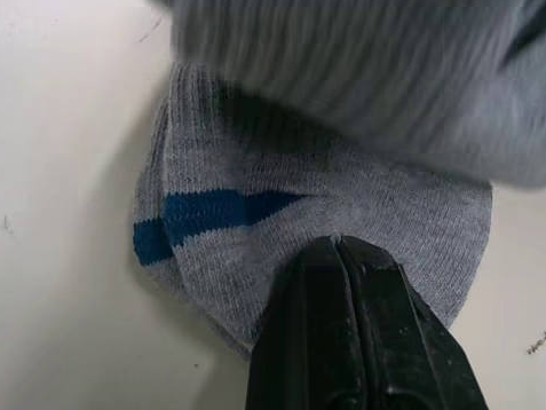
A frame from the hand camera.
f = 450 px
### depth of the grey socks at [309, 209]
98 mm.

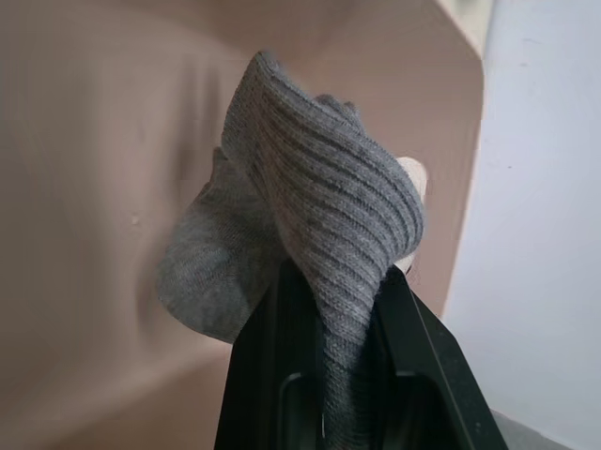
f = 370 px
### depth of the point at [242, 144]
92 mm.

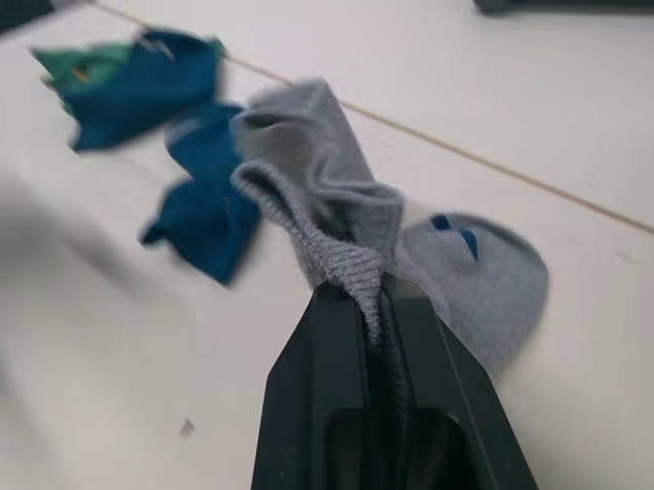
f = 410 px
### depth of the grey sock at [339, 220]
103 mm.

